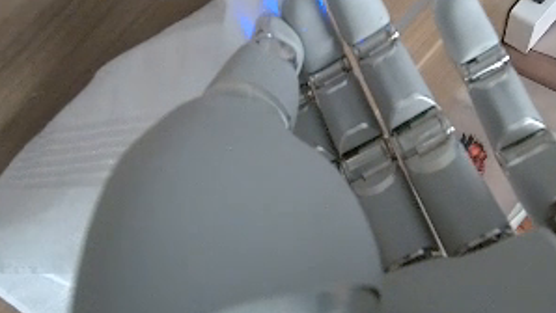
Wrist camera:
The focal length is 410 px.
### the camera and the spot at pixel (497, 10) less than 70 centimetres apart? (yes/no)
yes

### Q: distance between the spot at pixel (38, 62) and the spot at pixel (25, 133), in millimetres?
approximately 39 millimetres

